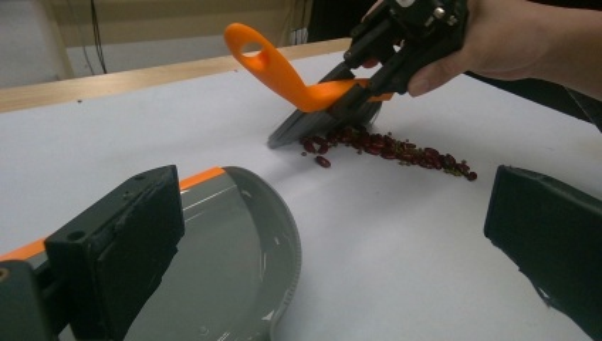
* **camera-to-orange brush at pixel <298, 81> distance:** 0.24 m.
